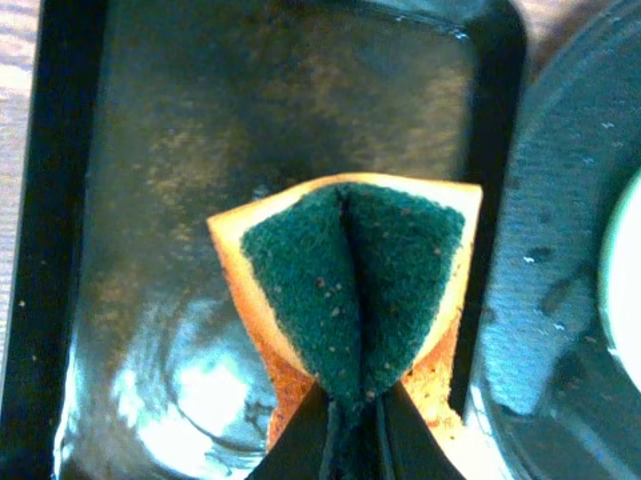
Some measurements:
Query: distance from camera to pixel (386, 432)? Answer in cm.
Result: 6.6cm.
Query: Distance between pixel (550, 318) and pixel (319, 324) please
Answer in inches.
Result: About 7.9in.
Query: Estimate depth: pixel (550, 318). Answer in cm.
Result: Looks like 23.2cm.
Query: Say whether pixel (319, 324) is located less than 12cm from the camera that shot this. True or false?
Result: True.
